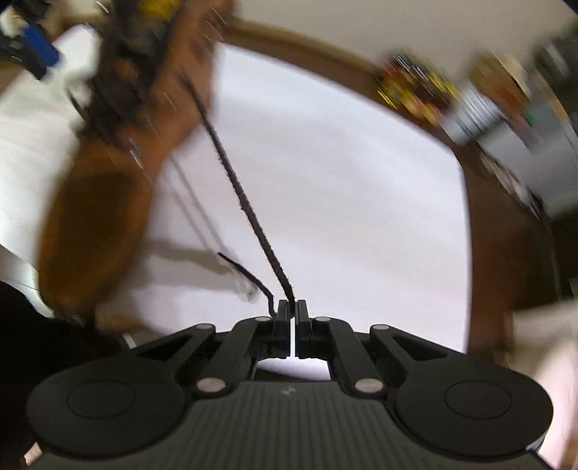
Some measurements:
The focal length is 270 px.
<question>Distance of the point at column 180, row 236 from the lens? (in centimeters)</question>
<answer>Approx. 21.5 centimeters</answer>
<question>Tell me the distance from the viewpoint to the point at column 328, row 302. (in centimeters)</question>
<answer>Approx. 23.8 centimeters</answer>
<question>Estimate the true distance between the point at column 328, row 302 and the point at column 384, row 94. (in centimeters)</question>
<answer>Approx. 159.0 centimeters</answer>
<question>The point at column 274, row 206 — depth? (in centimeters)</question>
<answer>Approx. 25.3 centimeters</answer>
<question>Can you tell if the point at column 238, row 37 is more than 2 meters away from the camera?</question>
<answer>No</answer>
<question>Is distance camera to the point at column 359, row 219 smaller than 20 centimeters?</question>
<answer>No</answer>
